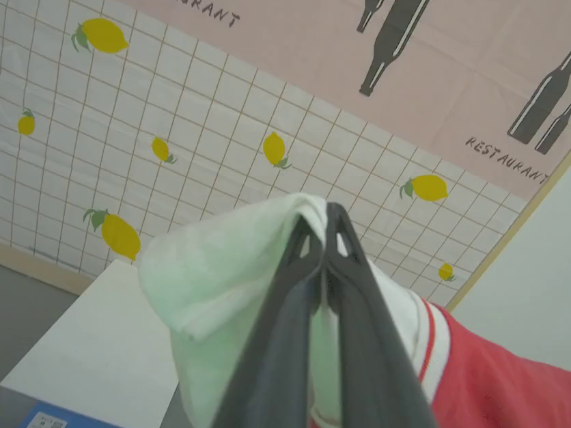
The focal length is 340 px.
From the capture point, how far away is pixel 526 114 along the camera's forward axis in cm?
53.0

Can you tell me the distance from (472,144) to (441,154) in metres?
0.055

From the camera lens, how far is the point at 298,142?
1.910ft

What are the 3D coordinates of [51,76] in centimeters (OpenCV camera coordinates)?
(-39.0, -23.0, 56.1)

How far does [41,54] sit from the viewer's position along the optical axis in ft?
1.790

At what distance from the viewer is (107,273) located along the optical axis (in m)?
0.705

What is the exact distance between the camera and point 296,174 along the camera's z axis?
609 millimetres

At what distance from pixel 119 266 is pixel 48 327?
0.183 metres

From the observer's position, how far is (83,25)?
0.520 m

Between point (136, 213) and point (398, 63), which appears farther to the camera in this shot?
point (136, 213)

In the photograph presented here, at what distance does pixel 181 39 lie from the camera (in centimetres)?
52.0

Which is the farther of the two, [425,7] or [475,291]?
[475,291]

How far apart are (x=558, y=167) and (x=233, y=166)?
0.590 m

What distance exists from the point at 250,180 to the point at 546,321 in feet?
3.225

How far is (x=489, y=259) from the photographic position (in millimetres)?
659

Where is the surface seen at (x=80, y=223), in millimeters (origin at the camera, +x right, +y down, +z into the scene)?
(-409, 18, 696)

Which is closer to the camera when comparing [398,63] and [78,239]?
[398,63]

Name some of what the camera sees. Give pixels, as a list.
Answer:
- garment (522,395)
